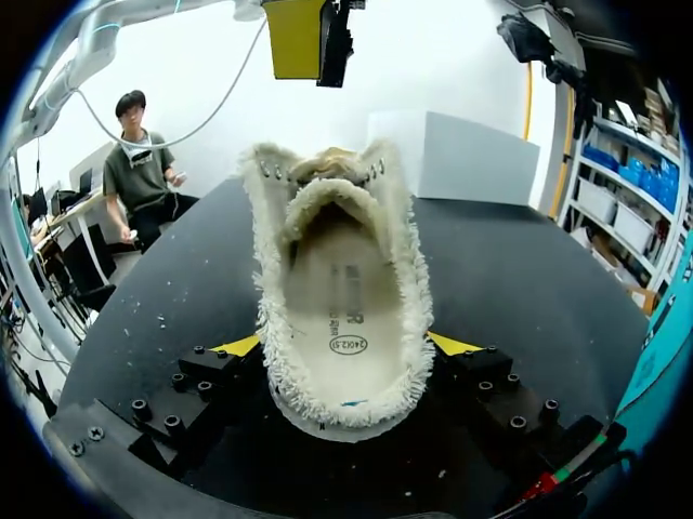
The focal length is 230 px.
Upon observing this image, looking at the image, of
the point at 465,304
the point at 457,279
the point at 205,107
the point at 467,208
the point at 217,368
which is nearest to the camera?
the point at 217,368

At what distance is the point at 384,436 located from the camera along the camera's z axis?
7.9 centimetres

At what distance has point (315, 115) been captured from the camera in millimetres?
1274

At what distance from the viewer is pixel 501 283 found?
170 millimetres

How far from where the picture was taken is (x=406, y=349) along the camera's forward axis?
0.254 feet

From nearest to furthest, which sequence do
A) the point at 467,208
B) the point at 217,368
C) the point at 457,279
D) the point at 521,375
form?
1. the point at 217,368
2. the point at 521,375
3. the point at 457,279
4. the point at 467,208

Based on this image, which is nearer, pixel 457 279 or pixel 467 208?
pixel 457 279

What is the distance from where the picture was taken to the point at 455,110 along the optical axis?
1.187 metres

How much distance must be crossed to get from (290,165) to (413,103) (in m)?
1.503

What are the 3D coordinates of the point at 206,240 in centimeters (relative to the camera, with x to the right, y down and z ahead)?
(-15.7, -1.7, 22.1)

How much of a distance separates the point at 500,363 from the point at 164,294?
226 mm

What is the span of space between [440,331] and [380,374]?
6.6cm

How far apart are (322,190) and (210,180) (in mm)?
1712

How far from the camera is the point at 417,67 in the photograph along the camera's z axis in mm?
1055

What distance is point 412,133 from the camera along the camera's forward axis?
0.324 metres

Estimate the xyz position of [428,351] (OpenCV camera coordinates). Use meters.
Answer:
(0.030, 0.036, 0.076)

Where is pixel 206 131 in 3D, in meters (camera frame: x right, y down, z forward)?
(-0.980, -0.872, 1.200)

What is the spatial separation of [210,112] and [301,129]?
2.178 feet

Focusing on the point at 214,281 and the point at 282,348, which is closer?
the point at 282,348

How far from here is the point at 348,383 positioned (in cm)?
8.3

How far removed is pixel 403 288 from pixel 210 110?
5.557ft

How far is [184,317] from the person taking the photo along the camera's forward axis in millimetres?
130
